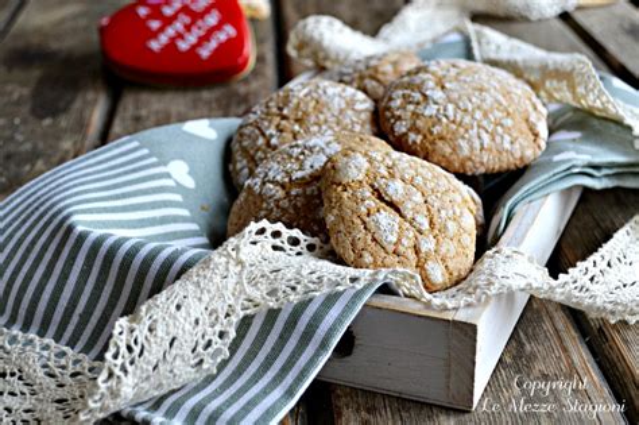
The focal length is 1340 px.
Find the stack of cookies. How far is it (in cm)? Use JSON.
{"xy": [387, 158], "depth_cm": 52.8}
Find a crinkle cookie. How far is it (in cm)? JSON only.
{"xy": [465, 118], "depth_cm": 57.0}
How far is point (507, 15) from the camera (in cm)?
83.1
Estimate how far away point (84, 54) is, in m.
0.839
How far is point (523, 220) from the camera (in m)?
0.545
